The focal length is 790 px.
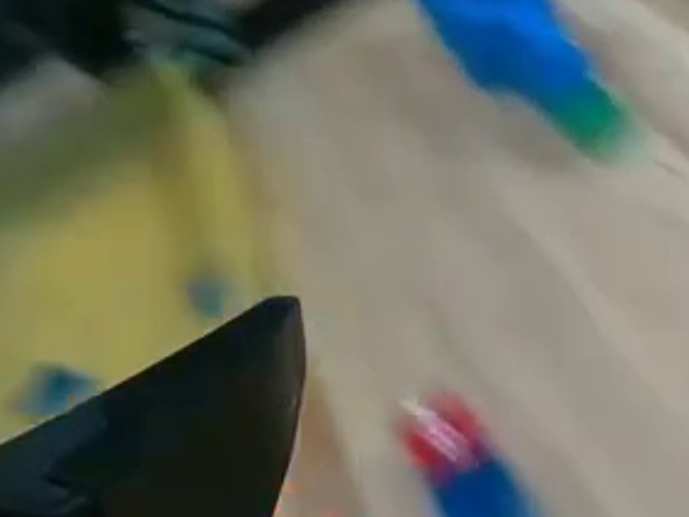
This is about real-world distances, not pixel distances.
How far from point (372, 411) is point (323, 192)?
16.3cm

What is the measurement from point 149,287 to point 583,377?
0.950ft

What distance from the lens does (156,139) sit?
2.002 feet

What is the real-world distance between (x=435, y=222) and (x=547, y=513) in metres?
0.178

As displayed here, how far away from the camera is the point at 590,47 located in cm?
47.2

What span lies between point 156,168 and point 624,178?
1.132ft

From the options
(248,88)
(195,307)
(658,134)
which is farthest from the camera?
(248,88)

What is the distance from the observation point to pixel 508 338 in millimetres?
380

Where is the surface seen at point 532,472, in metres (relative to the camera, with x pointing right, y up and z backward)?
(0.081, -0.092, -0.338)

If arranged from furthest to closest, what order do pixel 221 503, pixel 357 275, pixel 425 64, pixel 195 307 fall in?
pixel 425 64 > pixel 195 307 > pixel 357 275 > pixel 221 503

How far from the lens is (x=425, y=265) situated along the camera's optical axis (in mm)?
432

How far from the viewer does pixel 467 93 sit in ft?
1.637

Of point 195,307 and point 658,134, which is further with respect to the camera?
point 195,307

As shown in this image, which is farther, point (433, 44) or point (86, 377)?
point (433, 44)

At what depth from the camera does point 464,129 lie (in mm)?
480

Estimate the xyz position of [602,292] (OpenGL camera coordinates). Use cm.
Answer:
(12.5, -1.7, -36.9)

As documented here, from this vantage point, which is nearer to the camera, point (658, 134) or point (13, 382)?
point (658, 134)

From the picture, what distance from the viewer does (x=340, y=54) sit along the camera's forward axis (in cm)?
59.1

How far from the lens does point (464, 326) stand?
0.397m

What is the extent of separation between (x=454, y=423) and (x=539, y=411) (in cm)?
3.9

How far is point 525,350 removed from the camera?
37.1 centimetres

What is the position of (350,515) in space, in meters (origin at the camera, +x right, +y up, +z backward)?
(0.005, -0.115, -0.368)

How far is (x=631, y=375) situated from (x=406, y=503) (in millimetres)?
115
